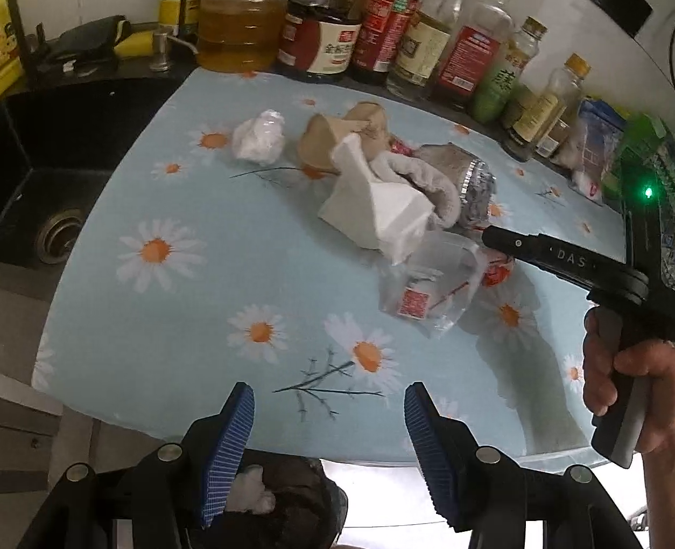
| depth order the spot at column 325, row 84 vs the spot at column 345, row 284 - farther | spot at column 325, row 84 |
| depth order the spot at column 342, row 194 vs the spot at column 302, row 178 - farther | spot at column 302, row 178 |
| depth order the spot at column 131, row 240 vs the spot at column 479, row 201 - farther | spot at column 479, row 201 |
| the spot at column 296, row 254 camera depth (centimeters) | 25.1 |
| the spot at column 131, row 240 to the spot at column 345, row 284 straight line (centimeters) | 17.1 |
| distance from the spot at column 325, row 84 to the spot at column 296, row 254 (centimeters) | 28.3 |
